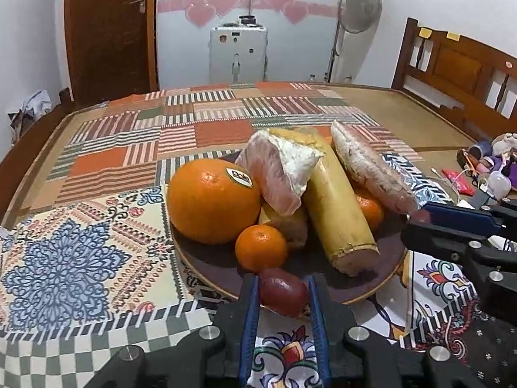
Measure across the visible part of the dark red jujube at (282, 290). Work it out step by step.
Physical size ≈ 1.9 cm
Endpoints: (272, 311), (290, 274)
Size in the image = sqrt((290 - 272)^2 + (311 - 274)^2) = 41 px
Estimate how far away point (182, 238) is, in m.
0.178
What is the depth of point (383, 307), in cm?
17.5
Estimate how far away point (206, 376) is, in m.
0.062
